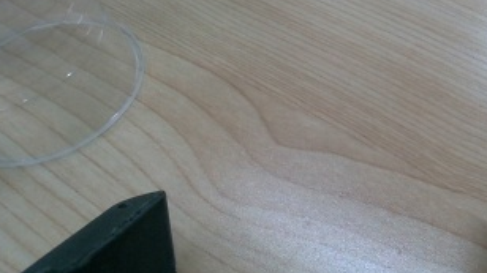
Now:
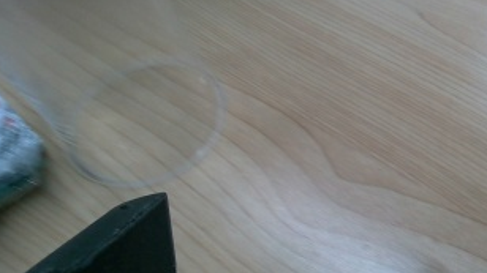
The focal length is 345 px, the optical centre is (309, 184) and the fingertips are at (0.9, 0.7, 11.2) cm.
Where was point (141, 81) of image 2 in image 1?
[44, 42]
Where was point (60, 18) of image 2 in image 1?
out of view
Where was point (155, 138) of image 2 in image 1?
[56, 107]
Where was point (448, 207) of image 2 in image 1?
[409, 173]
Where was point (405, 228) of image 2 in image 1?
[356, 199]
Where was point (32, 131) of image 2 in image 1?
out of view
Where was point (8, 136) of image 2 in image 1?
out of view
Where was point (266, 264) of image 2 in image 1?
[183, 252]
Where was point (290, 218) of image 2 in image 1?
[214, 194]
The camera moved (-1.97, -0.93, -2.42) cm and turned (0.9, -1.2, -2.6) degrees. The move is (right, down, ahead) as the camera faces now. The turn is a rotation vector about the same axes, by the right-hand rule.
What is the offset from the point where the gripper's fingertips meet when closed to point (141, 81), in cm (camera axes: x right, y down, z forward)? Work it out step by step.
Match in image 1: (44, 42)
Lens distortion: small
Without the rotation = (44, 42) rotated by (-0.9, 1.2, 2.6) degrees = (63, 39)
Parallax in x = 63 - 141 = -78 px
Pixels from centre = 63 - 309 = -246 px
Depth = (focal length * move right - pixels from centre * move ahead) / parallax = (345 * (-1.97) - (-246) * (-2.42)) / (-78) = (-679.65 - 595.32) / (-78) = -1274.97 / (-78) = 16.3 cm
Right of the camera = (x - centre x) * depth / focal length = (141 - 309) * 16.3 / 345 = -7.9 cm
Down from the camera = (y - centre y) * depth / focal length = (81 - 184) * 16.3 / 345 = -4.9 cm
From the fingertips = (right, down, depth) - fingertips = (-7.9, -4.9, 16.3) - (0.9, 0.7, 11.2) = (-8.8, -5.6, 5.1) cm
Would the fingertips close on that exact spot? no
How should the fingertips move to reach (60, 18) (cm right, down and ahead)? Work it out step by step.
Match in image 1: out of view, so can't triangulate
Estimated depth: about 18.3 cm
Right of the camera = (x - centre x) * depth / focal length = (60 - 309) * 18.3 / 345 = -13.2 cm
Down from the camera = (y - centre y) * depth / focal length = (18 - 184) * 18.3 / 345 = -8.8 cm
From the fingertips = (right, down, depth) - fingertips = (-13.2, -8.8, 18.3) - (0.9, 0.7, 11.2) = (-14.1, -9.5, 7.1) cm
Would the fingertips close on that exact spot? no
